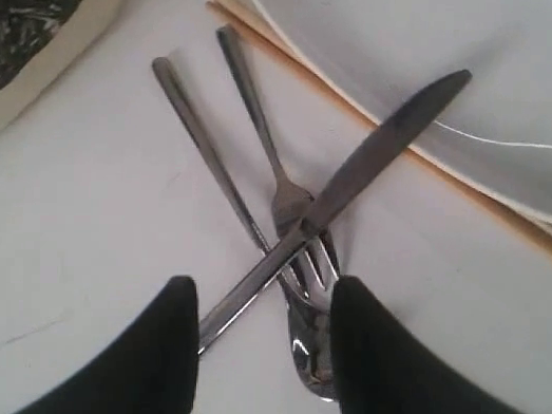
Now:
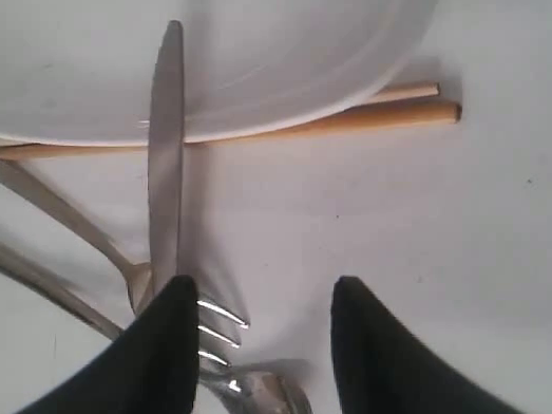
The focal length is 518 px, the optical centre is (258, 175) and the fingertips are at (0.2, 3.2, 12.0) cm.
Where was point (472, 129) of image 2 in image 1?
out of view
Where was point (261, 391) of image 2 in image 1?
[326, 331]
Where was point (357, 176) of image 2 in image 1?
[486, 258]
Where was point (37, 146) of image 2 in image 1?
[269, 44]
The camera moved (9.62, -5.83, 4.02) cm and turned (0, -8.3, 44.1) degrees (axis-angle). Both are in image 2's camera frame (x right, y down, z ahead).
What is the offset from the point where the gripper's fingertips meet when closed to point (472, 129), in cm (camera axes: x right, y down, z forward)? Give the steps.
Match in image 1: out of view, so can't triangulate
Depth by eye ≈ 16.0 cm
Right of the camera = (x - centre x) * depth / focal length = (472 - 258) * 16.0 / 518 = 6.6 cm
Down from the camera = (y - centre y) * depth / focal length = (129 - 175) * 16.0 / 518 = -1.4 cm
Offset = (right, down, depth) - fingertips = (6.6, -1.4, 16.0) - (0.2, 3.2, 12.0) = (6.4, -4.6, 4.0) cm
Between the fingers? no
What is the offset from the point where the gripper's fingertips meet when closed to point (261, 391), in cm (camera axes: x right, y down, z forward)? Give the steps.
Match in image 1: (326, 331)
Lens distortion: small
Corrected for the turn = (326, 331) rotated by (0, 8.3, -44.1) degrees = (492, 214)
Disparity in x = 492 - 261 = 231 px
Pixels from centre = 492 - 258 = 234 px
Depth = (focal length * move right - pixels from centre * move ahead) / disparity = (518 * 9.62 - 234 * 4.02) / 231 = (4983.16 - 940.68) / 231 = 4042.48 / 231 = 17.5 cm
Right of the camera = (x - centre x) * depth / focal length = (261 - 258) * 17.5 / 518 = 0.1 cm
Down from the camera = (y - centre y) * depth / focal length = (391 - 175) * 17.5 / 518 = 7.3 cm
Offset = (right, down, depth) - fingertips = (0.1, 7.3, 17.5) - (0.2, 3.2, 12.0) = (-0.1, 4.1, 5.5) cm
Between the fingers? no
